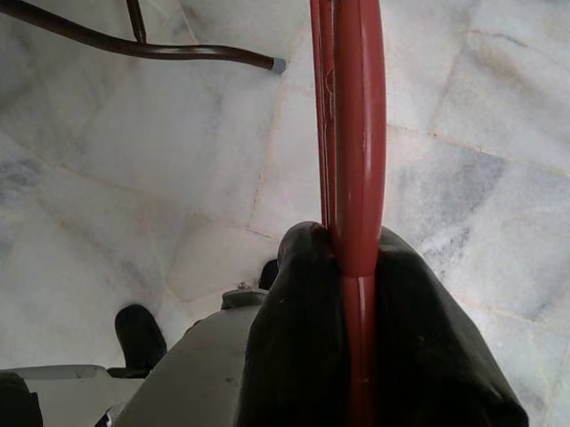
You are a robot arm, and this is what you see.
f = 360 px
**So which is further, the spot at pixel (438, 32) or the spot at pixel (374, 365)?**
the spot at pixel (438, 32)

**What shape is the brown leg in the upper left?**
Thin and gently curved

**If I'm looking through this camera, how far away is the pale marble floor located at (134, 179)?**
63.8 centimetres

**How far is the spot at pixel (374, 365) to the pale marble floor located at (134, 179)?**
64.3 centimetres

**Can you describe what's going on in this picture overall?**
The camera looks down as a dark gripper holds a long, glossy red object upright in the middle of the view. Below is a pale tiled floor with grey veining. A curved brown leg with a grey tip shows at the top left, and a dark rounded shape, perhaps a shoe tip, is at the lower left.

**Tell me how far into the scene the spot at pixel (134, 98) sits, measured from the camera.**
64.3 centimetres

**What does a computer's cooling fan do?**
It moves air through the computer to carry heat away from its parts.

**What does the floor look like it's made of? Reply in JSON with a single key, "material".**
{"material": "marble or marble-look tile"}

